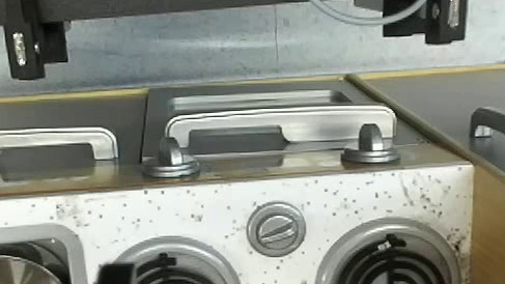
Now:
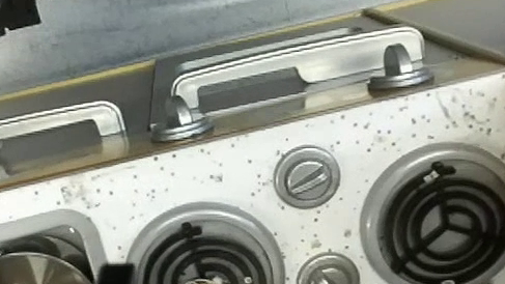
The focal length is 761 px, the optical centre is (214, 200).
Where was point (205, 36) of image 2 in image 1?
[198, 74]
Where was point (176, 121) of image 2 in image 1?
[168, 160]
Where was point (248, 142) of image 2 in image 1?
[230, 190]
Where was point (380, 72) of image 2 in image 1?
[353, 143]
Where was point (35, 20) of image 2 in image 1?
[63, 59]
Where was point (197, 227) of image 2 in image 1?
[172, 258]
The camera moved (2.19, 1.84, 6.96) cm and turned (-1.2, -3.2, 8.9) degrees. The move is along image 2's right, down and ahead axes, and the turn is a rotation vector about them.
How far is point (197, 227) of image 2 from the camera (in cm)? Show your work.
In image 1: (172, 258)
Lens distortion: small
With the camera's turn undone = (172, 258) rotated by (1.2, 3.2, -8.9) degrees = (223, 244)
Shift in x = 223 - 197 = 26 px
Pixels from centre = 223 - 214 = 9 px
Depth = (focal length * move right - pixels from centre * move ahead) / shift = (761 * 2.19 - 9 * 6.96) / 26 = (1666.59 - 62.64) / 26 = 1603.95 / 26 = 61.7 cm
